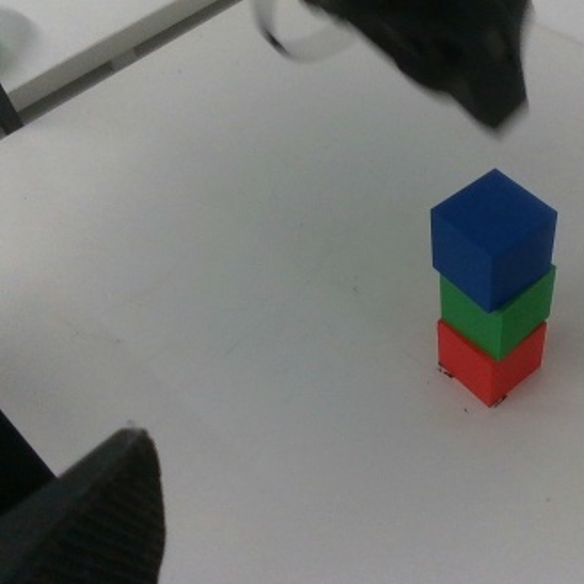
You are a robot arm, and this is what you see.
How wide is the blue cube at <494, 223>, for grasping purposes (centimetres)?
Around 6.8 centimetres.
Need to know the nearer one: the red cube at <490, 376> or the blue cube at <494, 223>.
The blue cube.
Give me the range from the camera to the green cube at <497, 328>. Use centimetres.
Around 46.4 centimetres.
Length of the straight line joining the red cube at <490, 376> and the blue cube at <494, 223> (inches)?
Around 4.7 inches.
